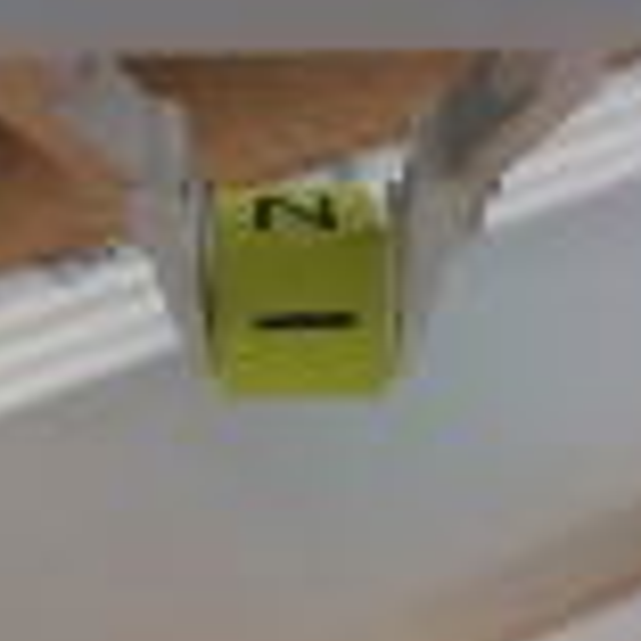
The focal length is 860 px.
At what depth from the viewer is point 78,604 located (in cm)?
26.8

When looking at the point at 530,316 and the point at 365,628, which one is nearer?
the point at 530,316

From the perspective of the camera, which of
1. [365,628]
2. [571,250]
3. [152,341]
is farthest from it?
[365,628]

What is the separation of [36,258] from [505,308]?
142 mm

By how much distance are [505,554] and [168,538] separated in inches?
5.76

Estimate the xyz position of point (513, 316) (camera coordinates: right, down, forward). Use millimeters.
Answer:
(62, -1, 279)

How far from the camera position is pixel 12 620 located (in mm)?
261

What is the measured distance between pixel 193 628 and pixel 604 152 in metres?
0.205

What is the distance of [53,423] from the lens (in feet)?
0.746

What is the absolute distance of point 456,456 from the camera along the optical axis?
30.4 centimetres

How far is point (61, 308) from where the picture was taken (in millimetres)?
222

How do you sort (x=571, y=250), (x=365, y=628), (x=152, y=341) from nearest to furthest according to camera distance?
(x=152, y=341) → (x=571, y=250) → (x=365, y=628)

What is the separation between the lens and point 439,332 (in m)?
0.269

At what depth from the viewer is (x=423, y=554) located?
32.6cm

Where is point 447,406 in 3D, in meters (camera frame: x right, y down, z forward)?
(0.043, 0.029, 0.290)

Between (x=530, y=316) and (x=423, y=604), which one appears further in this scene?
(x=423, y=604)

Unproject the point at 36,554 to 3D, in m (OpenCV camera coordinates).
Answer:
(-0.082, 0.068, 0.251)

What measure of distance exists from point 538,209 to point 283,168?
4.56 inches

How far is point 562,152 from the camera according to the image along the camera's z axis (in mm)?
252

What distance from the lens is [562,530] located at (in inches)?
13.81

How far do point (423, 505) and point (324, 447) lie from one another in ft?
0.185

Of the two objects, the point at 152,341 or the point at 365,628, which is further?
the point at 365,628

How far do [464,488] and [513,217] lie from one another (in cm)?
11.0
